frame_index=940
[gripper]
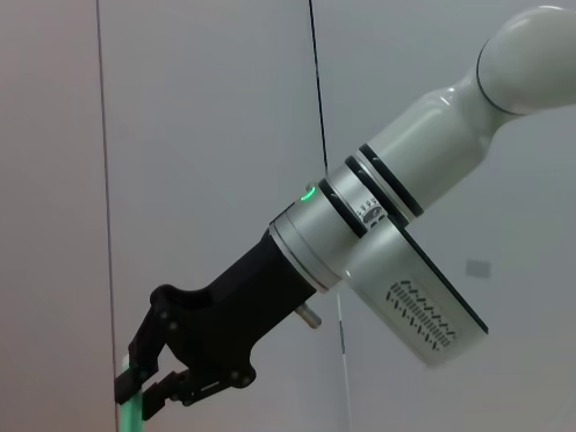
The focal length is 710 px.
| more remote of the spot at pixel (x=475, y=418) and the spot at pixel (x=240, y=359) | The spot at pixel (x=475, y=418) |
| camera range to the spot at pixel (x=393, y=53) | 96 cm |
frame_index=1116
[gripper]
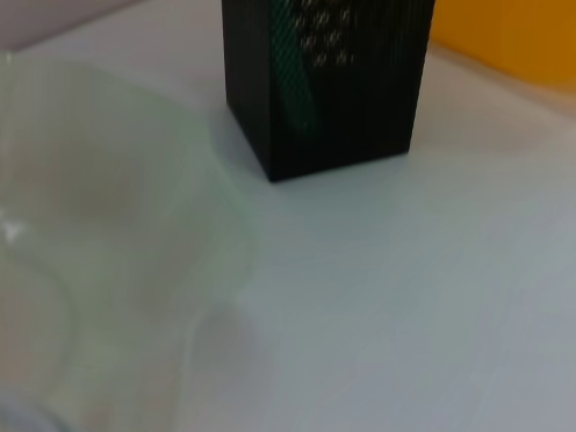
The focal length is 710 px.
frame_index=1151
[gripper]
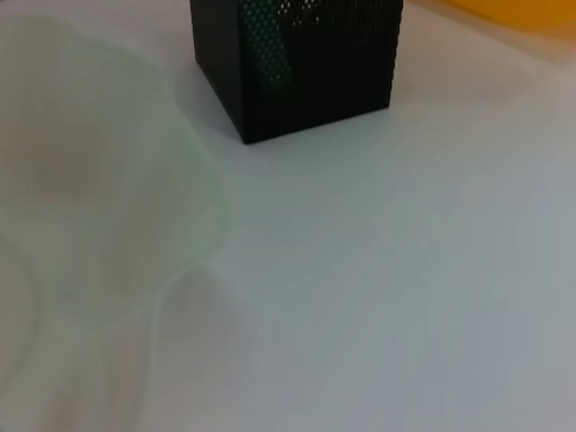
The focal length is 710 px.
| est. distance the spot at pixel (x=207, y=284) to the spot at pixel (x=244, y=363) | 3 cm |
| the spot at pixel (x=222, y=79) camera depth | 30 cm |
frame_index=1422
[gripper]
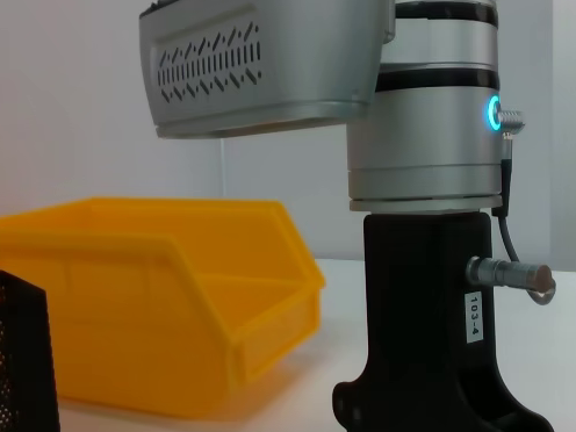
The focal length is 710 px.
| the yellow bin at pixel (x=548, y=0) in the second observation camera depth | 33 cm |
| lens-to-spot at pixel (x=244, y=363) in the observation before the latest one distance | 23 cm |
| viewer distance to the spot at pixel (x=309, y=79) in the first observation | 100 cm |
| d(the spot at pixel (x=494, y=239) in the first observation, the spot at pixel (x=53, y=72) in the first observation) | 54 cm |
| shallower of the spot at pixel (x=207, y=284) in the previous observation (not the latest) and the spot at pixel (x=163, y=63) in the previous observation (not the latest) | The spot at pixel (x=207, y=284) in the previous observation (not the latest) |
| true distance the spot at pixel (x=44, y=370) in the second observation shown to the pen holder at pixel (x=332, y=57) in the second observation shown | 16 cm |
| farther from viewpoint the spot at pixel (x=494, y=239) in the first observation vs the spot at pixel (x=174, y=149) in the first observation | The spot at pixel (x=494, y=239) in the first observation |
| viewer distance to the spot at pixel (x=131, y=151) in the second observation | 28 cm |
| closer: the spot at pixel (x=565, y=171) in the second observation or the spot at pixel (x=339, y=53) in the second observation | The spot at pixel (x=339, y=53) in the second observation |
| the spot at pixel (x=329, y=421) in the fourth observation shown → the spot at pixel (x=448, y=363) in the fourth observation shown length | 22 cm |
